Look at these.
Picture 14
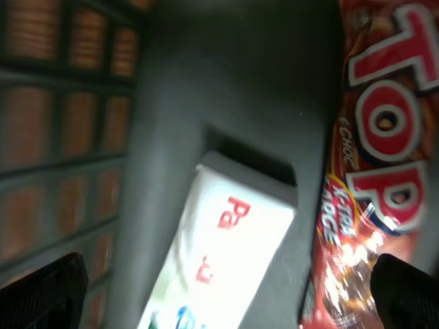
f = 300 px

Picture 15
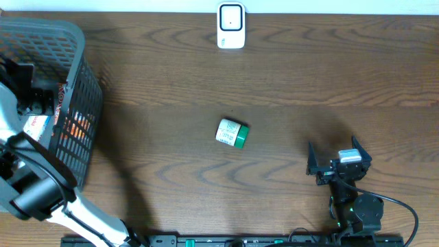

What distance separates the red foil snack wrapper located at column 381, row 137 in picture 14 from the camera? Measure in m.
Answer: 0.126
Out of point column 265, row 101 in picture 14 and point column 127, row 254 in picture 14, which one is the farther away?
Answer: point column 127, row 254 in picture 14
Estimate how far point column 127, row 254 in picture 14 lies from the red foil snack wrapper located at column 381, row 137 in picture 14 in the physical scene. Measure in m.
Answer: 0.161
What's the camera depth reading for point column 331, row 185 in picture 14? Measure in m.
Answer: 0.145
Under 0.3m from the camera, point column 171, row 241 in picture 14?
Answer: yes
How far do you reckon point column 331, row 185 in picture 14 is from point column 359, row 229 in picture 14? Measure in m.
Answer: 0.024
